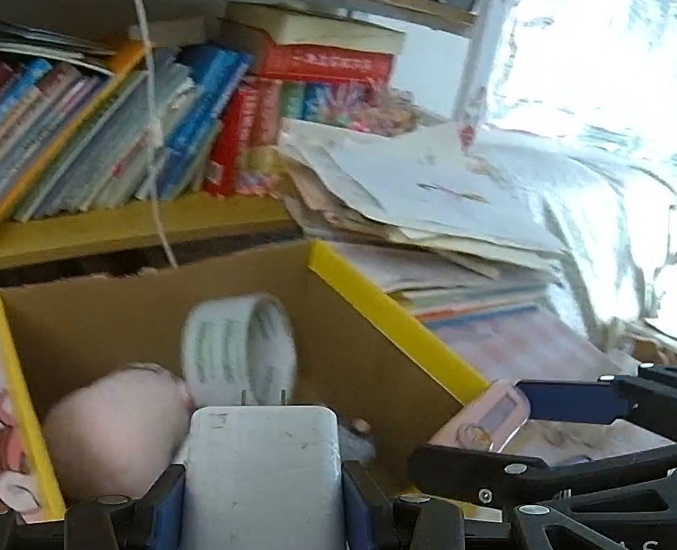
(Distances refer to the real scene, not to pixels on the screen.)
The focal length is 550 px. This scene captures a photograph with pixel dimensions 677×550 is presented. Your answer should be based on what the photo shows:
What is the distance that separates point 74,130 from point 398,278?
1.185 ft

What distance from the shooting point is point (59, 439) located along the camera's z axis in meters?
0.26

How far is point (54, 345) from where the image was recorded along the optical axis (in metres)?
0.31

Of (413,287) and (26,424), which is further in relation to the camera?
(413,287)

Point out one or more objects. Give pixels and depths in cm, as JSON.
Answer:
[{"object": "white charger", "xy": [263, 496], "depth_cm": 12.6}]

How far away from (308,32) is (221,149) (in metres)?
0.18

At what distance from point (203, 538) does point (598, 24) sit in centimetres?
168.0

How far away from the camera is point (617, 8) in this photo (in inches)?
53.97

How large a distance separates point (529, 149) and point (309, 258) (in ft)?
3.44

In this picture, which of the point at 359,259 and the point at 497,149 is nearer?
the point at 359,259

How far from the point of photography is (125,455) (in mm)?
266

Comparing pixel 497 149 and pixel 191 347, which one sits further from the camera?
pixel 497 149

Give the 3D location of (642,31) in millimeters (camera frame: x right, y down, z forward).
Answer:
(1047, -846, 1528)

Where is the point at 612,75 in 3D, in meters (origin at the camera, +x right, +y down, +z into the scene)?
(0.890, -0.659, 1.530)

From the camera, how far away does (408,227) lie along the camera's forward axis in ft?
1.59

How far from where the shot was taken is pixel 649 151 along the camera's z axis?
199.7 cm

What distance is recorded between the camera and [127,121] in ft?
1.79

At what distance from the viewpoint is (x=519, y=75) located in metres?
1.25
